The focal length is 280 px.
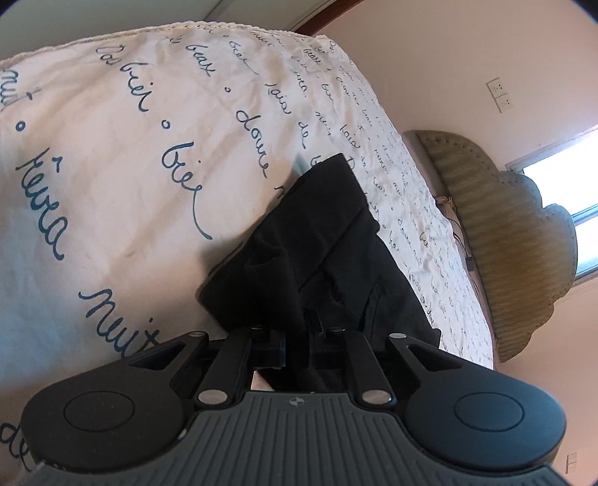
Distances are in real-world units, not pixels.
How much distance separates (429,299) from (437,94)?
1262mm

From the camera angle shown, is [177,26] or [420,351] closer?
[420,351]

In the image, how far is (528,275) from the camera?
1.387 metres

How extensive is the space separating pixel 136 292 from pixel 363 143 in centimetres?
33.3

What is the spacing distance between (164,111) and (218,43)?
0.346ft

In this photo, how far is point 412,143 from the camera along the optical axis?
1320mm

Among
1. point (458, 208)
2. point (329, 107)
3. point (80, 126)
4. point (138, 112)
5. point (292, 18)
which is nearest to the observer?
point (80, 126)

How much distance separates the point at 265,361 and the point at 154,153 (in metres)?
0.103

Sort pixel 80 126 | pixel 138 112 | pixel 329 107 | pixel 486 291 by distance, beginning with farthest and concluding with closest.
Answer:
pixel 486 291 → pixel 329 107 → pixel 138 112 → pixel 80 126

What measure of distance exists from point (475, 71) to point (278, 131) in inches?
56.52

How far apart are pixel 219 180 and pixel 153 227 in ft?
0.163

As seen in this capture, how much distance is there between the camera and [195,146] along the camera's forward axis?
0.442 ft

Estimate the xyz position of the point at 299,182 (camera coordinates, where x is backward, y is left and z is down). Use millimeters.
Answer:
(-193, -4, -48)

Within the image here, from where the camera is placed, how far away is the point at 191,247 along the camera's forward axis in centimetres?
12.0

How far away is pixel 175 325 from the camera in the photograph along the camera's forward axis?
11.1 centimetres

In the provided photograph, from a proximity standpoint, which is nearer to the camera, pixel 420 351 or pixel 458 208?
pixel 420 351

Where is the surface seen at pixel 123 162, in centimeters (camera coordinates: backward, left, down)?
(-9.9, 7.3, -3.8)

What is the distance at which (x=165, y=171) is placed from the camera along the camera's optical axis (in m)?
0.117

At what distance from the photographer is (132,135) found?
10.4cm

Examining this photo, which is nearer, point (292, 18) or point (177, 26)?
point (177, 26)

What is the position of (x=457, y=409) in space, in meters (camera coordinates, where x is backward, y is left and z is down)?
(-0.050, -0.039, 0.038)

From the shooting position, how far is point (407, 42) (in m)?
1.013

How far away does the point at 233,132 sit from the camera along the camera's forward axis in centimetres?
16.0
